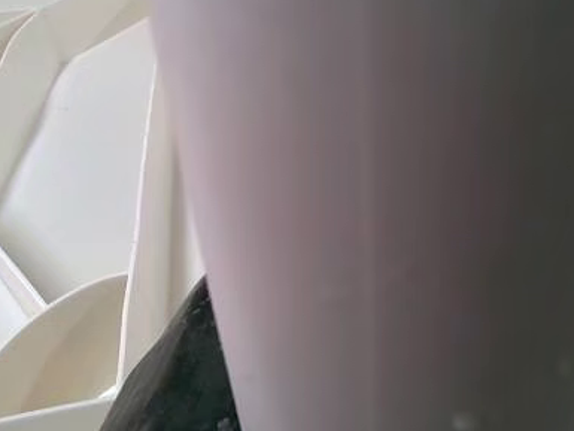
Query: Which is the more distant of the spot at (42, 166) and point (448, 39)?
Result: The spot at (42, 166)
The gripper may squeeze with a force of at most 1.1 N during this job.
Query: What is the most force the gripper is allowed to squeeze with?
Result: The gripper may squeeze with at most 1.1 N.
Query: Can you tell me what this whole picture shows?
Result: A smooth, blurry pinkish-grey object fills most of the view and darkens toward the right. On the left is an off-white structure with thin raised walls or ribs. A dark, shiny-looking surface pokes out at the bottom between them.
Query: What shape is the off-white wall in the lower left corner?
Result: It is curved, like part of an arc.
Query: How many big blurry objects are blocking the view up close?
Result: There is one big blurry object up close.
